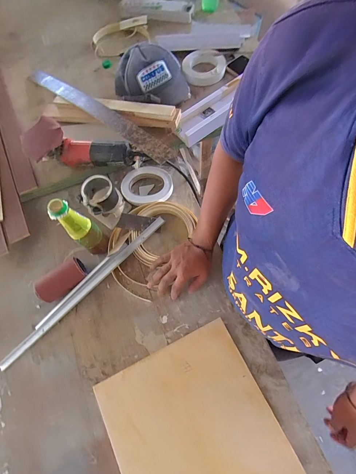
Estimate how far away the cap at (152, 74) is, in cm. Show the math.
Edges: (114, 87), (189, 87)
Real span ≈ 21.5 cm
Span in the image = 189 - 114 = 75 px
Focal length ≈ 250 px
Distance from the camera = focal length * real span / span in the image = 250 * 21.5 / 75 = 71.7 cm
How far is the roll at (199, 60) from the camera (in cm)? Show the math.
Edges: (181, 66), (226, 66)
Real span ≈ 14.3 cm
Span in the image = 226 - 181 = 45 px
Distance from the camera = focal length * real span / span in the image = 250 * 14.3 / 45 = 79.4 cm
